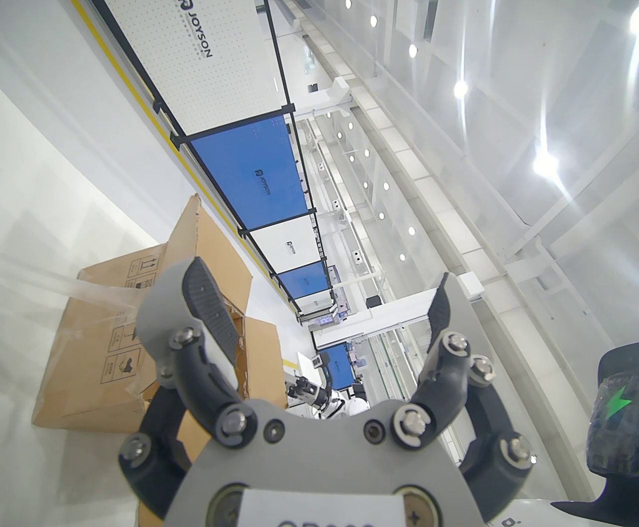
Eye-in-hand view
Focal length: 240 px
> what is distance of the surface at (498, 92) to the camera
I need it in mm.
3360
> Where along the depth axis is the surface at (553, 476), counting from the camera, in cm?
345.4
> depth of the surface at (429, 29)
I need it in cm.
409.0
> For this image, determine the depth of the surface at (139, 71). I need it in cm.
169.1
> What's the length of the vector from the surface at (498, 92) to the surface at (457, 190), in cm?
188.0
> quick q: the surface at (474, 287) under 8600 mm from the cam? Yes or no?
Yes
